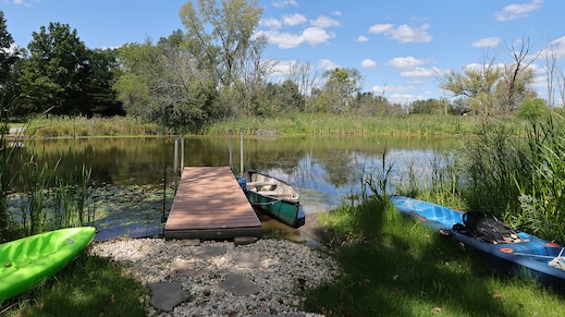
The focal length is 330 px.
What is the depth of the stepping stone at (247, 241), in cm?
465.2
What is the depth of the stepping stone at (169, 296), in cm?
279.7
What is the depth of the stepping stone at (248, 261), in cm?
367.0
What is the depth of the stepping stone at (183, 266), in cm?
347.0
